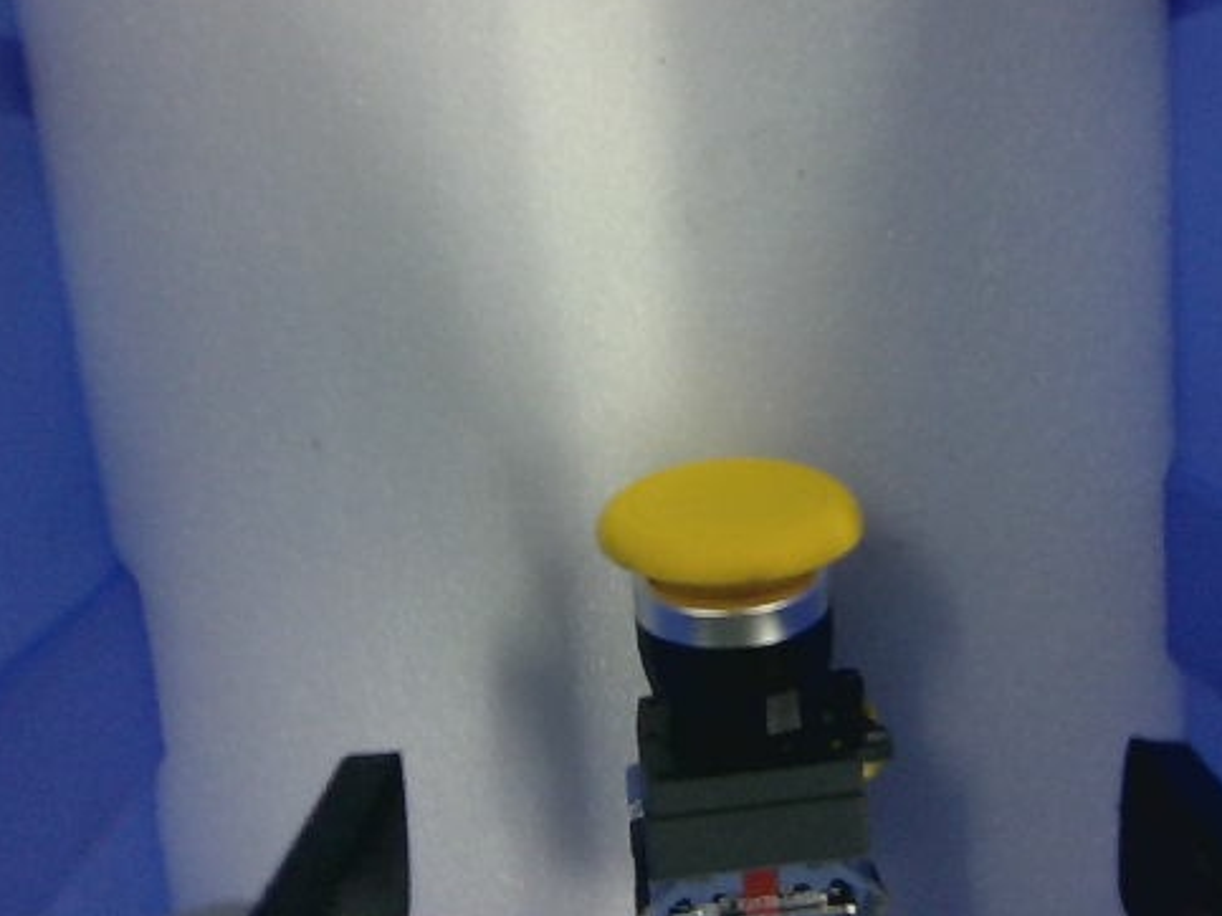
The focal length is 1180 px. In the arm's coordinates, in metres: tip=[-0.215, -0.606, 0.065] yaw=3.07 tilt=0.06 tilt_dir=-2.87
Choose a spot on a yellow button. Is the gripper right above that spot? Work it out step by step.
Yellow button: pixel (724, 527)
Spot straight below the gripper: (750, 753)
Offset right in the picture: about -0.002 m
Offset up in the picture: about 0.032 m
Picture right, in the arm's axes = (cos(yaw), sin(yaw)) = (cos(3.07), sin(3.07)) = (-0.997, 0.072)
Picture up, in the arm's axes = (-sin(yaw), cos(yaw)) = (-0.072, -0.997)
Move = offset right * picture right + offset up * picture up = -0.002 * (-0.997, 0.072) + 0.032 * (-0.072, -0.997) = (0.000, -0.032) m
Target = tip + move = (-0.215, -0.606) + (0.000, -0.032) = (-0.215, -0.638) m
Length of the move = sqrt(0.000^2 + (-0.032)^2) = 0.032 m
Lined up (within 0.02 m)? 0.032 >= 0.02, so no
